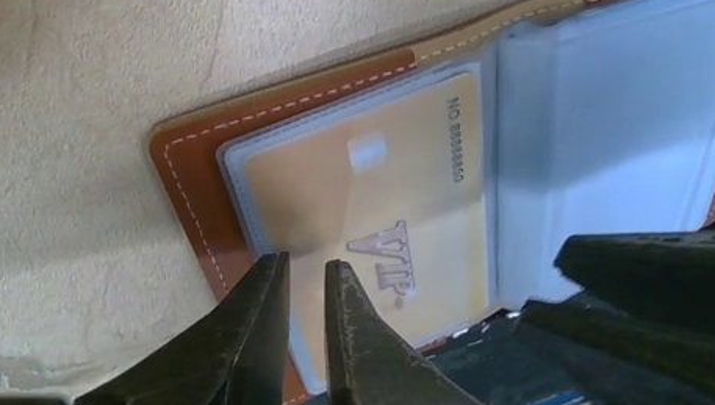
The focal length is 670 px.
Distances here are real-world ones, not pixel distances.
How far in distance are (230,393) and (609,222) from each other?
0.145 meters

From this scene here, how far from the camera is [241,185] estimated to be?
141 mm

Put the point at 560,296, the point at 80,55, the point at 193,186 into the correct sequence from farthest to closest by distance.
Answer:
the point at 560,296
the point at 193,186
the point at 80,55

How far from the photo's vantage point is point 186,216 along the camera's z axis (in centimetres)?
14.5

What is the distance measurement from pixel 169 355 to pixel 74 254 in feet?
0.226

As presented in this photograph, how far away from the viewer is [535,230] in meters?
0.183

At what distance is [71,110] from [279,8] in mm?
44

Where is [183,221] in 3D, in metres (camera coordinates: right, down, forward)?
(-0.038, 0.004, 0.146)

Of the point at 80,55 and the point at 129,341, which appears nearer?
the point at 80,55

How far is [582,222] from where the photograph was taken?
0.188 metres

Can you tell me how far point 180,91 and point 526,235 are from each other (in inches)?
3.99

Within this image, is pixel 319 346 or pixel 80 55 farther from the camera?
pixel 319 346

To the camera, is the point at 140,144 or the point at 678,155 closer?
the point at 140,144

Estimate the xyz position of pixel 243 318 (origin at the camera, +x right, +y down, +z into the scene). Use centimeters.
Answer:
(-1.8, 1.8, 10.5)

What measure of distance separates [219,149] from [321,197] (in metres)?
0.028

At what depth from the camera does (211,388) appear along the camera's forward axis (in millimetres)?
79

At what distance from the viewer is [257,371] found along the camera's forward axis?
8.9 cm

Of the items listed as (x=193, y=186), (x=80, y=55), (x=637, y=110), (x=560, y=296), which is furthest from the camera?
(x=560, y=296)

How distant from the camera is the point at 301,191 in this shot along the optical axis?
149 mm

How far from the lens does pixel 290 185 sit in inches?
5.78

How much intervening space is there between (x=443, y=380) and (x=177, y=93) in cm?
7.9

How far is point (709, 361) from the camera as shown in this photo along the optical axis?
0.377ft

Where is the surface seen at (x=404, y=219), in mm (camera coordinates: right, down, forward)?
(11, 4, 166)
